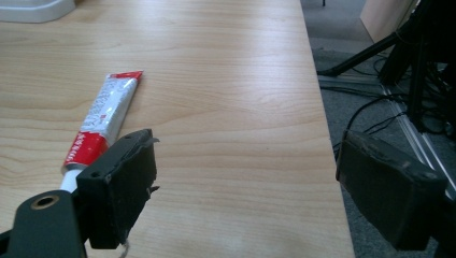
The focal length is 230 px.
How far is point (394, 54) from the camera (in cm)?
98.9
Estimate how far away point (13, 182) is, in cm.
15.1
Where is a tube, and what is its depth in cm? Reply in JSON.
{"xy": [104, 115], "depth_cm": 16.7}
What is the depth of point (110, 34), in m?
0.284
